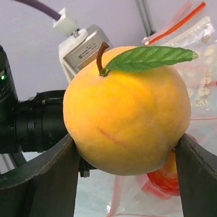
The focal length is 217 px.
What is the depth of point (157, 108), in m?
0.12
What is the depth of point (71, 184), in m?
0.12
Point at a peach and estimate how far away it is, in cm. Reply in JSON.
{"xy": [126, 110], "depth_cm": 11.3}
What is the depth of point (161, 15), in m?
0.79
